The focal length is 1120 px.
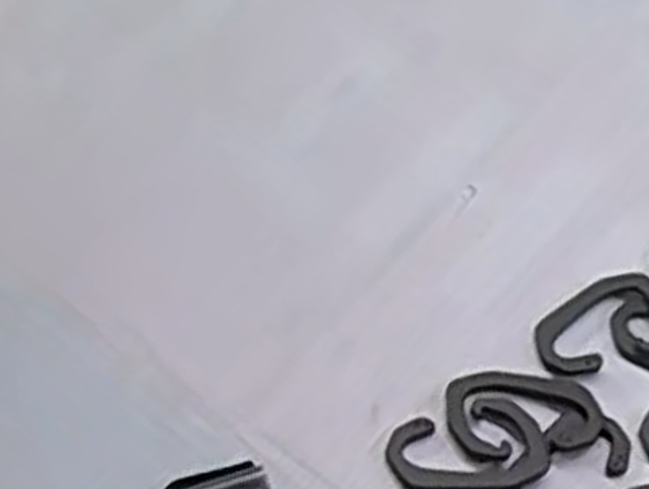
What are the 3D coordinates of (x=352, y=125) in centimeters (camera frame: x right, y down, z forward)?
(1.2, -5.1, 48.6)

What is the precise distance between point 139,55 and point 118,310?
0.465 ft

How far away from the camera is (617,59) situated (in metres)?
0.506

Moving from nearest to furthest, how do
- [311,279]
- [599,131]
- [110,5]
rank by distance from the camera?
[311,279], [599,131], [110,5]

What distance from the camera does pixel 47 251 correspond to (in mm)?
438

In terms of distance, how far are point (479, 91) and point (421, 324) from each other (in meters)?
0.127

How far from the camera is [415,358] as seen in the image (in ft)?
1.336

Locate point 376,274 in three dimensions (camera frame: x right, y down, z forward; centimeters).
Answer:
(2.0, 1.2, 43.3)

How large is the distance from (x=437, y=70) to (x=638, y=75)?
0.087m

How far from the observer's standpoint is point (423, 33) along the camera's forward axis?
20.50 inches

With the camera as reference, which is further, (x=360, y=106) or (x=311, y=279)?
(x=360, y=106)

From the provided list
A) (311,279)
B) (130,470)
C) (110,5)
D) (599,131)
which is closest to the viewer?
(130,470)

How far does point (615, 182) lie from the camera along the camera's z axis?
0.461m

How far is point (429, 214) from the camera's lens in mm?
453

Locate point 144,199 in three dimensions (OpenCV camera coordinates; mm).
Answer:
(-73, -18, 458)

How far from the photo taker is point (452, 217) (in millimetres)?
452

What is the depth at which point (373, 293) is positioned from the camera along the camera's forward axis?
427 millimetres

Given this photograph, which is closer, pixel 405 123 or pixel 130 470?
pixel 130 470

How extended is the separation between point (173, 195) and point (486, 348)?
0.144m

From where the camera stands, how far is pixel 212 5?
1.732 ft

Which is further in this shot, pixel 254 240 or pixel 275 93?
pixel 275 93

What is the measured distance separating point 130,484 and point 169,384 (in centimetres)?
4.4

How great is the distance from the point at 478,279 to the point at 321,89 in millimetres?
123
